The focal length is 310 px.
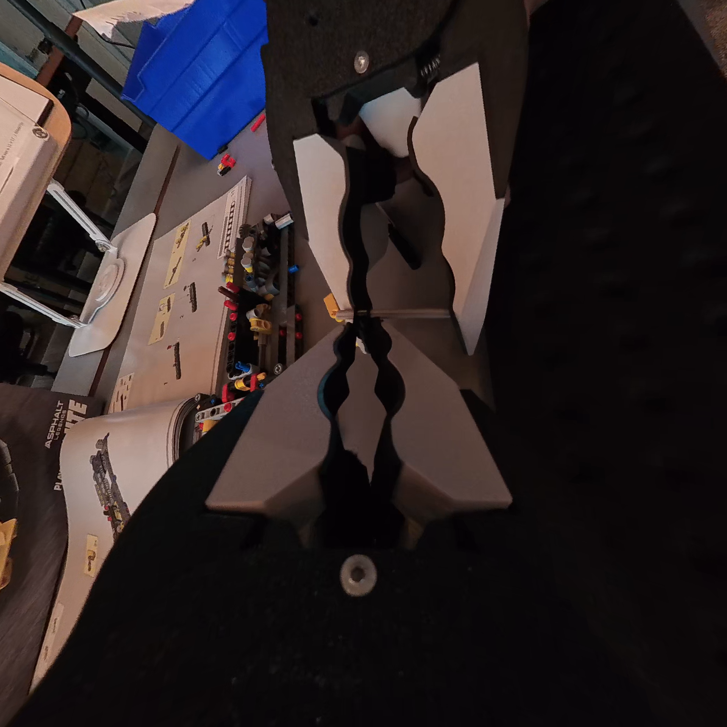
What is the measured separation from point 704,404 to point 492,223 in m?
0.09

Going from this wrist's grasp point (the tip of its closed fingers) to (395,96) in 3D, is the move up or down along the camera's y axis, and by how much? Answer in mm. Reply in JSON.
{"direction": "up", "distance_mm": 93}

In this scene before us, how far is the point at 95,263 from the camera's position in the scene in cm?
230.3

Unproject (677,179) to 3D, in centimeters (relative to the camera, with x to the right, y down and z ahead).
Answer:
(11.5, -6.8, 11.2)

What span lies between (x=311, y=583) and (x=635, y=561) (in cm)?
10.1

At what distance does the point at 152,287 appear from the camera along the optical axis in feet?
1.28

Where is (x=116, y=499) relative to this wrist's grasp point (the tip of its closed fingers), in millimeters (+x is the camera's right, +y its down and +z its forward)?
(-209, 130, 106)

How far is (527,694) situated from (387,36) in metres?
0.16

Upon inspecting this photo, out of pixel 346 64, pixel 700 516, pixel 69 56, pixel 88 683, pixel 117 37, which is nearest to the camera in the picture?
pixel 88 683

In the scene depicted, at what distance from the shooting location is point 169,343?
0.32m

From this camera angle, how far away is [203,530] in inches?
2.34

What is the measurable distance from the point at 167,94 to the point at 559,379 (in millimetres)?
489

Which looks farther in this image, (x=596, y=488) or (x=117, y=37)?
(x=117, y=37)

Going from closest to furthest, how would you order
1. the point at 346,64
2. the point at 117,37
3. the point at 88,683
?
the point at 88,683 → the point at 346,64 → the point at 117,37

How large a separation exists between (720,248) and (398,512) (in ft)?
0.52

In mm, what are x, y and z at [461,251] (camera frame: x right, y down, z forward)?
(38, -44, 119)

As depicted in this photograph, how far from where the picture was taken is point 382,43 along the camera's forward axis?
0.333 feet

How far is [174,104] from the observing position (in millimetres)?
358

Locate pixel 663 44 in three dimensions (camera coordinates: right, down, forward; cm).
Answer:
(12.6, -13.5, 12.9)

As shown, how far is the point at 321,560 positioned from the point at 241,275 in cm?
23.9

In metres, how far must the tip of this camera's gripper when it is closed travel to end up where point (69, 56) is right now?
0.84

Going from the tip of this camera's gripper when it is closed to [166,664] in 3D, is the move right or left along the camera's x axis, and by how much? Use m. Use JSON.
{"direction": "left", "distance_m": 0.026}

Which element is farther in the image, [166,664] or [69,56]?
[69,56]

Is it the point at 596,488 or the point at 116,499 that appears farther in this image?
the point at 116,499

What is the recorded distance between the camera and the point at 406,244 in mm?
196

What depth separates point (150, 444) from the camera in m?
0.23

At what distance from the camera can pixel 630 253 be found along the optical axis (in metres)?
0.11
